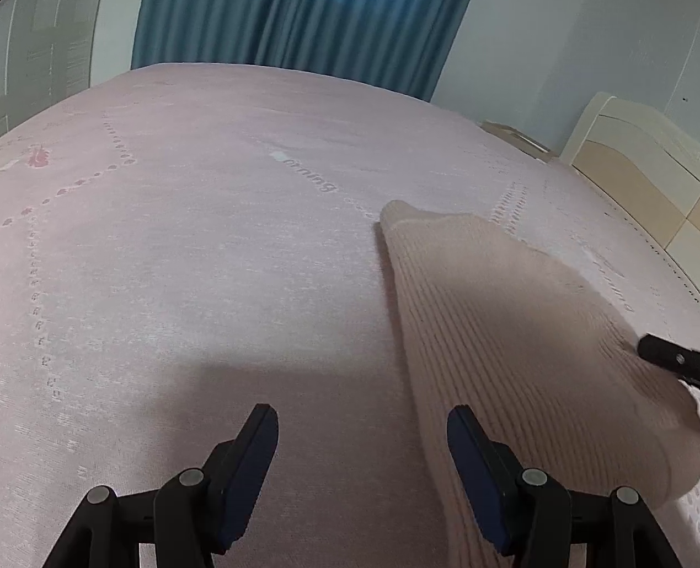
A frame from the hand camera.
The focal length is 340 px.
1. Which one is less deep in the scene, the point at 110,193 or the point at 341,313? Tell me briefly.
Looks like the point at 341,313.
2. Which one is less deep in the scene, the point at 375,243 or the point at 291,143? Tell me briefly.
Looks like the point at 375,243.
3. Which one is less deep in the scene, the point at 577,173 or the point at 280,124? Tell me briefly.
Looks like the point at 280,124.
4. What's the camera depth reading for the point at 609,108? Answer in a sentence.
The point at 609,108 sits about 47.4 inches away.
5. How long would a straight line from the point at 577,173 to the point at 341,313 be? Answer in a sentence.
I get 70.9 inches.
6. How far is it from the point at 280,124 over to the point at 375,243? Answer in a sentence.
It's about 14.7 inches.
